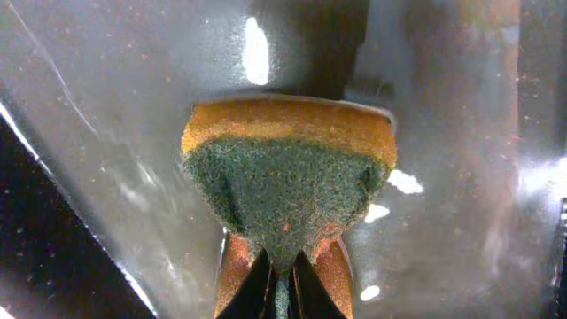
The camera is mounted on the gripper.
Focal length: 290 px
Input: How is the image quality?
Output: The image is somewhat blurry and grainy, with bright glare spots on the shiny surface.
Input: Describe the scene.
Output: A soft-looking orange and dark green item, pinched in at the middle, is in a shiny grey tray-like container. Dark gripper tips reach in from the bottom edge of the photo. The area beyond the container on the left is dark.
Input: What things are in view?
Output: An orange and dark green soft-looking item, a shiny grey tray-like container and dark gripper tips are in view.
Input: Give me the range from the camera to the point at (461, 133). No need to be exact.
Output: 3 in
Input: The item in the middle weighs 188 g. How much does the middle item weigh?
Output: The item in the middle weighs 188 g.
